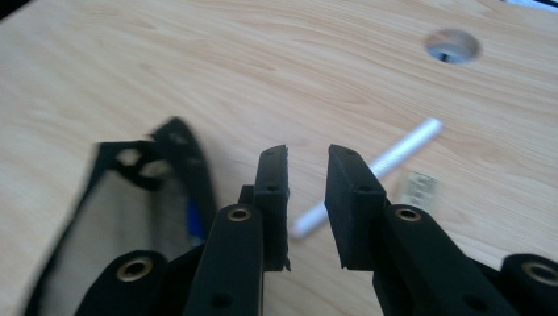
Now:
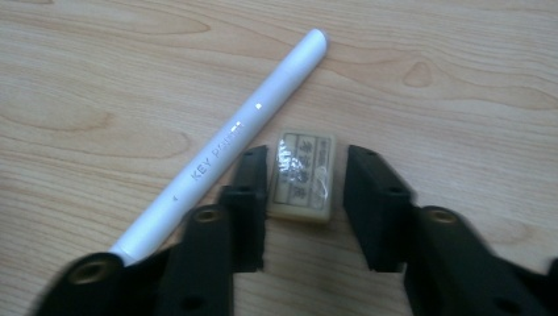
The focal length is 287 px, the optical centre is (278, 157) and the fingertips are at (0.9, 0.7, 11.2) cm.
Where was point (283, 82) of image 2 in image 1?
[412, 144]
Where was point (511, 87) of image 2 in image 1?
[553, 175]
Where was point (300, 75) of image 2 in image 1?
[422, 142]
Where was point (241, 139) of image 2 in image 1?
[385, 170]
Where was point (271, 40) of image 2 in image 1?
[403, 117]
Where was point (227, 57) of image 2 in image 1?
[375, 122]
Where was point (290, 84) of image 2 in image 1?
[415, 146]
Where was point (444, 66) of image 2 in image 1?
[511, 154]
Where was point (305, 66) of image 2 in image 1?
[426, 138]
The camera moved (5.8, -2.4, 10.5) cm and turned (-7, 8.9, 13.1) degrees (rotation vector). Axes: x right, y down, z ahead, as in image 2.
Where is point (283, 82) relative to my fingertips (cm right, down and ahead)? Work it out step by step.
Same point in image 1: (412, 144)
Lens distortion: small
Corrected for the turn = (412, 144) rotated by (7, -8.9, -13.1) degrees = (353, 86)
Parallax in x = 353 - 283 = 70 px
Pixels from centre = 353 - 278 = 75 px
Depth = (focal length · move right - pixels from centre · move ahead) / parallax = (287 · 5.8 - 75 · 10.5) / 70 = (1664.6 - 787.5) / 70 = 877.1 / 70 = 12.5 cm
Right of the camera = (x - centre x) · depth / focal length = (283 - 278) · 12.5 / 287 = 0.2 cm
Down from the camera = (y - centre y) · depth / focal length = (82 - 157) · 12.5 / 287 = -3.3 cm
Offset = (right, down, depth) - fingertips = (0.2, -3.3, 12.5) - (0.9, 0.7, 11.2) = (-0.7, -4.0, 1.3) cm
Would the fingertips close on that exact spot? no
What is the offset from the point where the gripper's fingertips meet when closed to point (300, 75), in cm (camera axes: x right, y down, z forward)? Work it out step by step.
Same point in image 1: (422, 142)
Lens distortion: small
Corrected for the turn = (422, 142) rotated by (7, -8.9, -13.1) degrees = (362, 82)
Parallax in x = 362 - 300 = 62 px
Pixels from centre = 362 - 278 = 84 px
Depth = (focal length · move right - pixels from centre · move ahead) / parallax = (287 · 5.8 - 84 · 10.5) / 62 = (1664.6 - 882) / 62 = 782.6 / 62 = 12.6 cm
Right of the camera = (x - centre x) · depth / focal length = (300 - 278) · 12.6 / 287 = 1.0 cm
Down from the camera = (y - centre y) · depth / focal length = (75 - 157) · 12.6 / 287 = -3.6 cm
Offset = (right, down, depth) - fingertips = (1.0, -3.6, 12.6) - (0.9, 0.7, 11.2) = (0.1, -4.3, 1.4) cm
Would the fingertips close on that exact spot? no
